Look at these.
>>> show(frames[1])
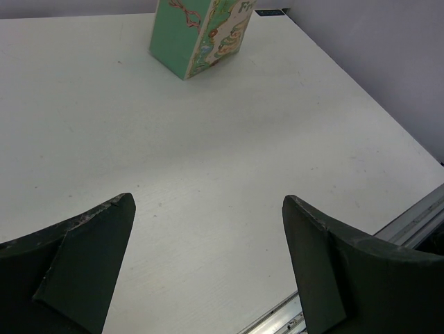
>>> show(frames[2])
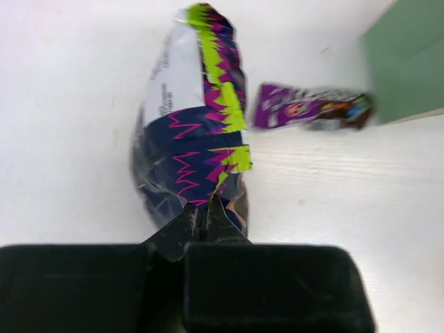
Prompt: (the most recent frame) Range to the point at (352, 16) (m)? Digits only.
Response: 0.31

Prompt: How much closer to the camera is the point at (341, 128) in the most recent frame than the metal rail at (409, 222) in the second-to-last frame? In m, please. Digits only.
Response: 0.22

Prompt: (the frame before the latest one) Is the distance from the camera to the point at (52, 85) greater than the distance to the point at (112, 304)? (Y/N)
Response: Y.

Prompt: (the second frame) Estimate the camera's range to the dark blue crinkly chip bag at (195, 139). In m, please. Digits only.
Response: 0.13

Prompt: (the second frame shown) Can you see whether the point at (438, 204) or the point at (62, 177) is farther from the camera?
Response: point at (62, 177)

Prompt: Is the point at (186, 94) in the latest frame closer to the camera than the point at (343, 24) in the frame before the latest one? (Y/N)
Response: Y.

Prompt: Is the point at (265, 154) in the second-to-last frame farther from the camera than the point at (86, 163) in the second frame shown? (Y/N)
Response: Y.

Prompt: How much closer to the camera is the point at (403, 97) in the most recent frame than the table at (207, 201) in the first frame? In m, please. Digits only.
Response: 0.17

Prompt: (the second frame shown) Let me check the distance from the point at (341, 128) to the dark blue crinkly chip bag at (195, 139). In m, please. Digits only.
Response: 0.22

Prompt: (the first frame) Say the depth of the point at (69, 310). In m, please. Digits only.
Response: 0.09

